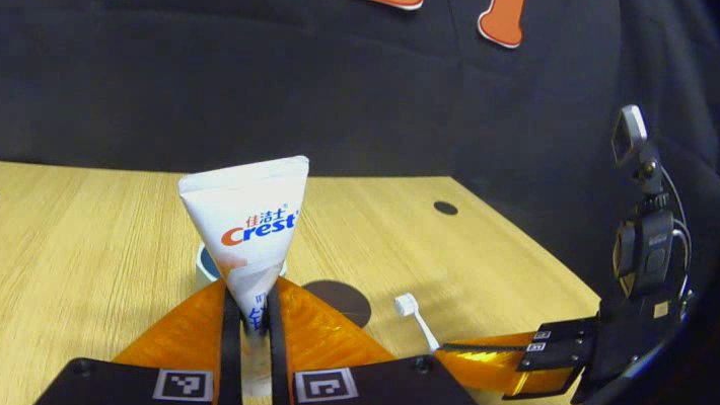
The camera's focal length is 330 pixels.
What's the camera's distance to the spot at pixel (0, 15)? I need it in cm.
18 cm
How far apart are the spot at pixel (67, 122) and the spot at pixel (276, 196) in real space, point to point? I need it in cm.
55 cm
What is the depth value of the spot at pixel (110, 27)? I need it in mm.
310 mm
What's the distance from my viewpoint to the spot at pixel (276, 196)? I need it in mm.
98 mm
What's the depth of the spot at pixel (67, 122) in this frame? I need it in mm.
362 mm
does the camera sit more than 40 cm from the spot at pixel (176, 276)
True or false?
False
